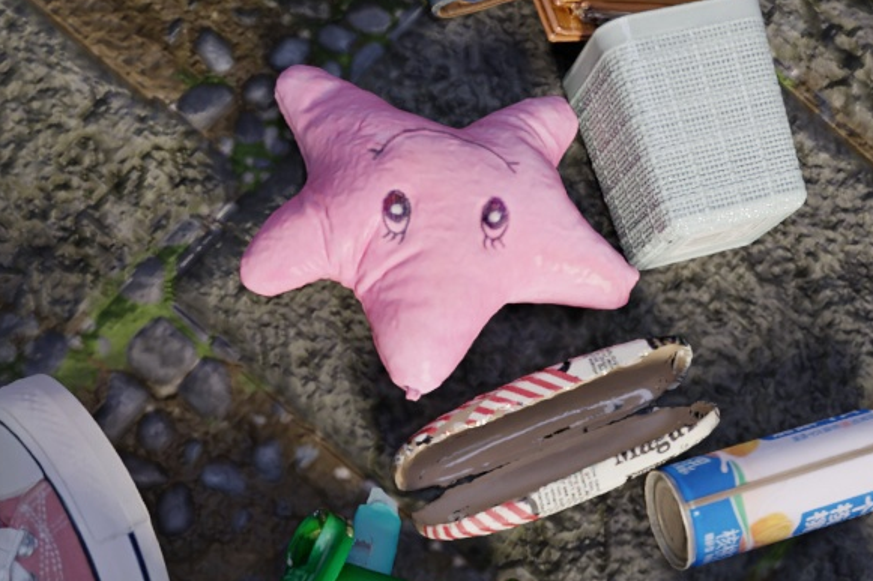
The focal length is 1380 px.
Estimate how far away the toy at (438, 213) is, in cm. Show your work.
Edges: (239, 273), (638, 273)
Physical size: about 19.6 cm
Size in pixels = 638 - 239 = 399 px
Depth = focal length * physical size / size in pixels = 1380 * 19.6 / 399 = 67.8 cm
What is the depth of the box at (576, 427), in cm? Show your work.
Edges: (394, 483), (692, 359)
Physical size: about 15.9 cm
Size in pixels = sqrt((692 - 394)^2 + (483 - 359)^2) = 323 px
Depth = focal length * physical size / size in pixels = 1380 * 15.9 / 323 = 67.9 cm
